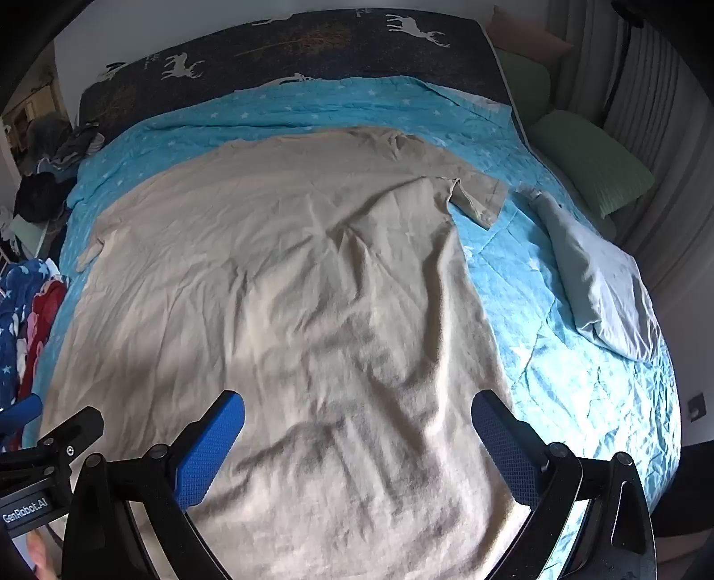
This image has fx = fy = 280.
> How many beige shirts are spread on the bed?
Just one.
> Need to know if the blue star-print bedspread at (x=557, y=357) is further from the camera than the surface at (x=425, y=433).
Yes
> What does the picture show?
A beige short-sleeved shirt is spread out on a bed with a light blue cover, with black and blue gripper jaws in the foreground.
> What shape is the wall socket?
The wall socket is roughly square.
